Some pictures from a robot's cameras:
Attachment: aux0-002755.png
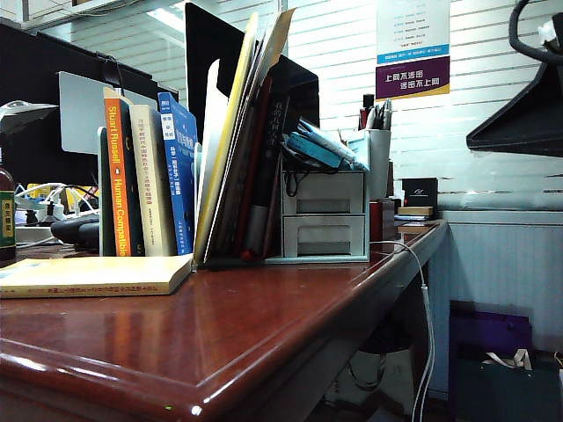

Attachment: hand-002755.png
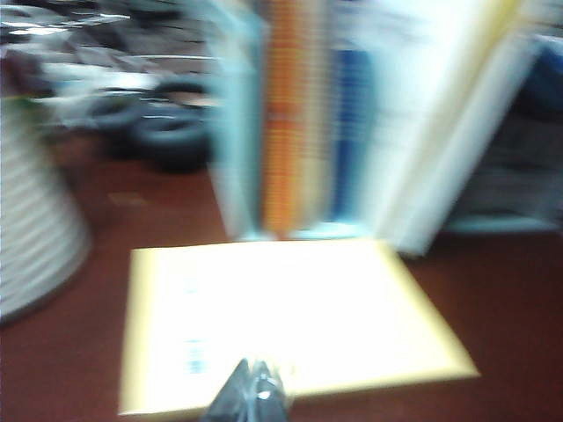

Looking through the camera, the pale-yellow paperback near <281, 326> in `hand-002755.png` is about 25.5 centimeters away.
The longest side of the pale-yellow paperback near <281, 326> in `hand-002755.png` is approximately 20.9 centimeters.
